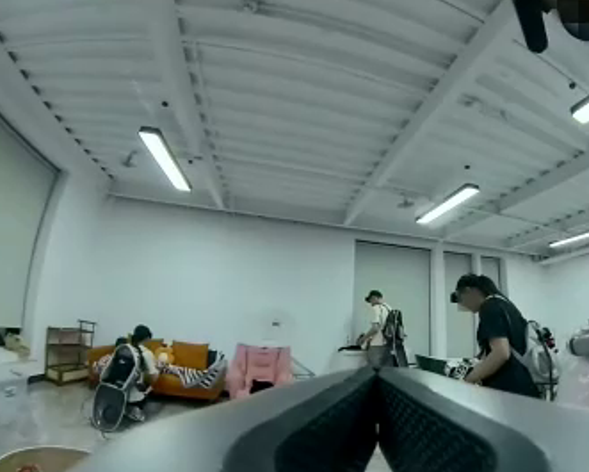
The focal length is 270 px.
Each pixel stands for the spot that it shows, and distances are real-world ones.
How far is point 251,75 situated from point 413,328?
4.319 metres

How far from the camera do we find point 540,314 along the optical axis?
12.631 feet

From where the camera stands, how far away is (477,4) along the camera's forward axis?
1023 mm

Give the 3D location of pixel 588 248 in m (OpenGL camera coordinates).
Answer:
(5.442, -0.203, -3.128)

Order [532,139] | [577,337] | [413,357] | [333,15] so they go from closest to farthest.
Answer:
[577,337]
[333,15]
[532,139]
[413,357]

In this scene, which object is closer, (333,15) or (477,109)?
(333,15)

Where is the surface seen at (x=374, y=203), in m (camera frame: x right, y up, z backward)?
(1.177, 0.493, -3.906)

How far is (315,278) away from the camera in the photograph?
425.7 centimetres

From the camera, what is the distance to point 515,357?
0.996 metres

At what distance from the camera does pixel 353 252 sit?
4.448 metres

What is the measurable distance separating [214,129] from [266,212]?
1.784 m

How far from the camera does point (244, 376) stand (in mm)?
2896

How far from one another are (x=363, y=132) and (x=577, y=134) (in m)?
2.162

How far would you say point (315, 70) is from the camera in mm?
1830

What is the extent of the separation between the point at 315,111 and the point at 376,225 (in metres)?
2.604

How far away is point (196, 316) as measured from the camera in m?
3.948

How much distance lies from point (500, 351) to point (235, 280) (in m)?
3.664

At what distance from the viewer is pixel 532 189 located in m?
2.454

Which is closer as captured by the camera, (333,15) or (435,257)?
(333,15)

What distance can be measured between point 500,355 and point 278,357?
260.2 cm

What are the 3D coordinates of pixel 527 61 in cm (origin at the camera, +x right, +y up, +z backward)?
(148.3, 126.0, -119.6)

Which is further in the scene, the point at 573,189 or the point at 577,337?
the point at 573,189

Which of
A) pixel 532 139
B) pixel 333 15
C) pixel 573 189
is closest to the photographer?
pixel 333 15
